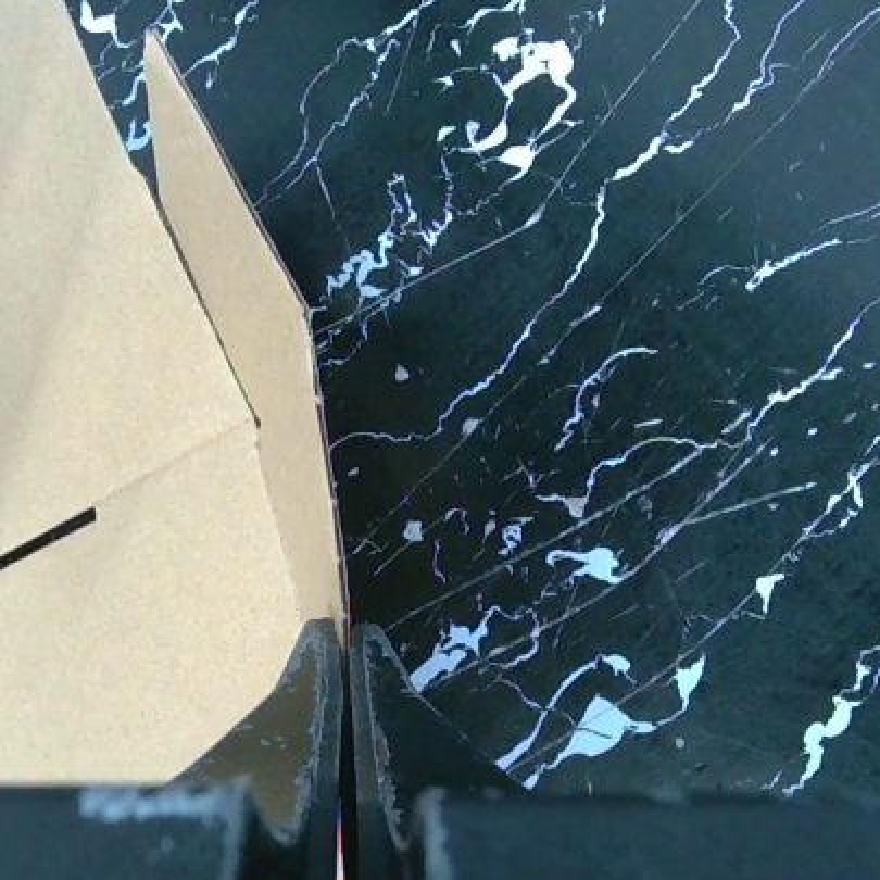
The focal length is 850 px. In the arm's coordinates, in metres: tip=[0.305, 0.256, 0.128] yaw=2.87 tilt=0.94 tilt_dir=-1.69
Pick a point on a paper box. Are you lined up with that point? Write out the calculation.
Paper box: pixel (22, 350)
Spot straight below the gripper: (430, 611)
Error right in the image ≈ -0.110 m
Error up in the image ≈ 0.077 m
Image right, in the arm's axes = (cos(yaw), sin(yaw)) = (cos(2.87), sin(2.87)) = (-0.963, 0.268)
Image up, in the arm's axes = (-sin(yaw), cos(yaw)) = (-0.268, -0.963)
Move = error right × image right + error up × image up = -0.110 × (-0.963, 0.268) + 0.077 × (-0.268, -0.963) = (0.085, -0.104) m
Target = tip + move = (0.305, 0.256) + (0.085, -0.104) = (0.390, 0.152) m
Length of the move = √(0.085² + (-0.104)²) = 0.134 m
Lined up (within 0.02 m)? 0.134 ≥ 0.02, so no
